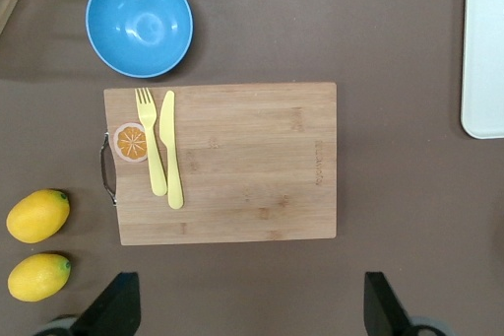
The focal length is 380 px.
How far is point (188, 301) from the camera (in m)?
0.608
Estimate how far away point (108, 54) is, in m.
0.495
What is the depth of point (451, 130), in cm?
57.2
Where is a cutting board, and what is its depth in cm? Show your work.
Position in the image: (257, 144)
Edges: (116, 167), (336, 160)
Span in the image = √((336 − 116)² + (167 − 160)²) = 220 px
Actual span ≈ 32.2 cm
Distance from the camera = focal length × actual span / span in the image = 380 × 32.2 / 220 = 55.6 cm
